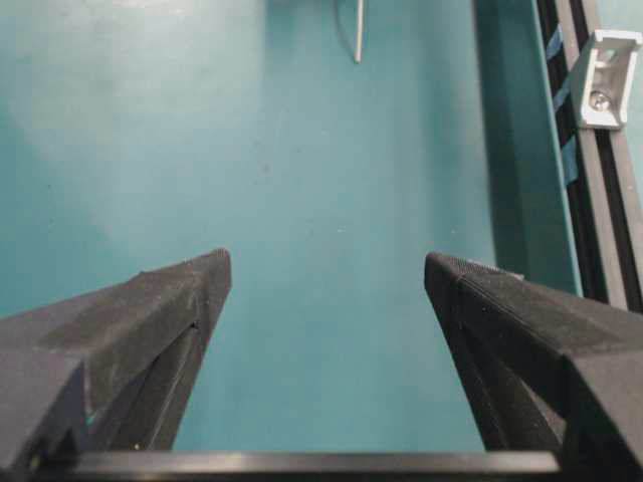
The z-distance from the camera to point [367, 306] is 262 millimetres.
The z-distance from the camera to point [569, 218] is 280 millimetres.
The z-distance from the camera to point [108, 332] is 97 millimetres.
The z-distance from the camera to point [244, 442] is 237 millimetres.
The z-distance from the camera to point [289, 408] is 243 millimetres.
